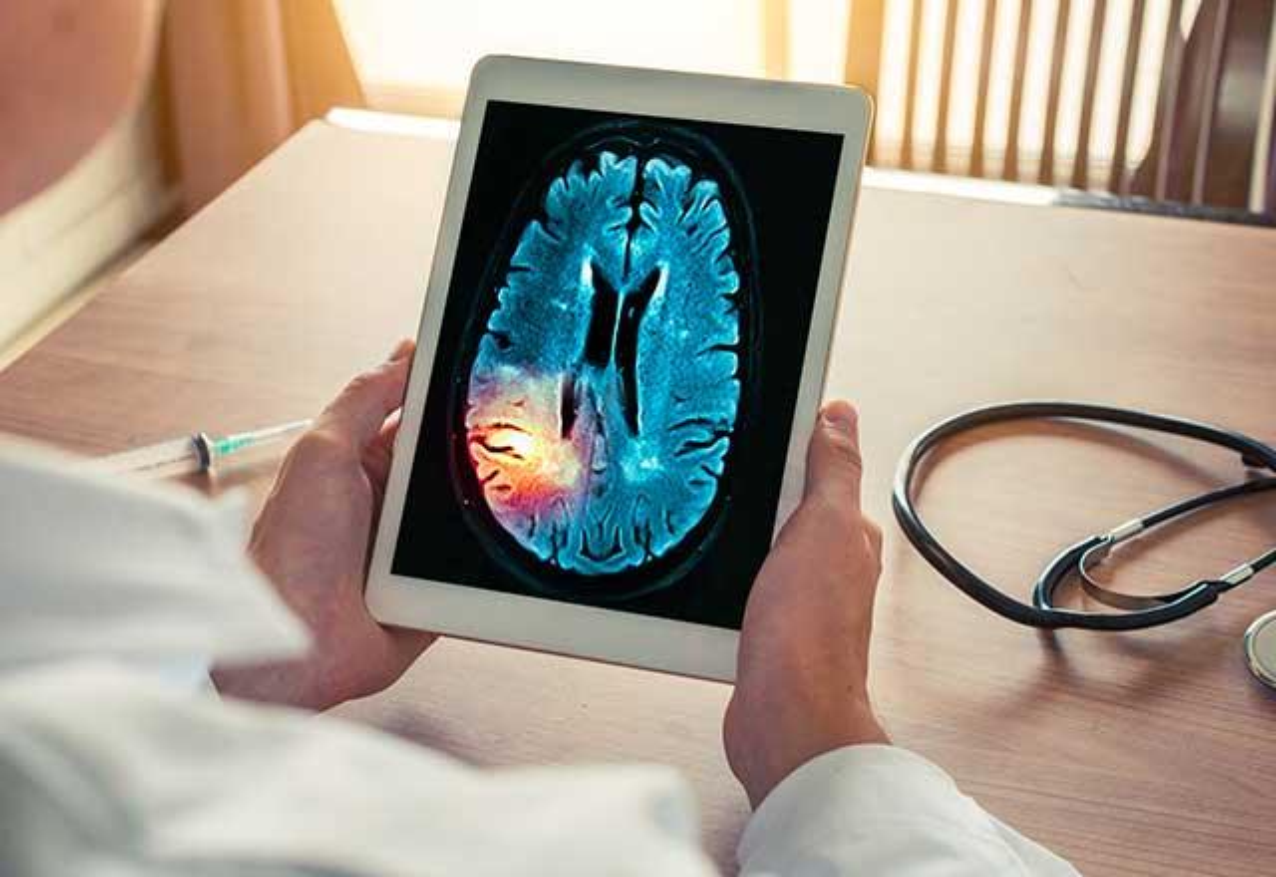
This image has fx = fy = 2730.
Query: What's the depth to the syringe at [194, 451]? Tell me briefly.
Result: Its depth is about 1.239 meters.
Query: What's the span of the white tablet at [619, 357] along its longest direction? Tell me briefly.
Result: Approximately 0.249 meters.
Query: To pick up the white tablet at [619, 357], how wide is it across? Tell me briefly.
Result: 0.168 meters
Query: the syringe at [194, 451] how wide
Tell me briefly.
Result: The syringe at [194, 451]: about 0.017 meters.
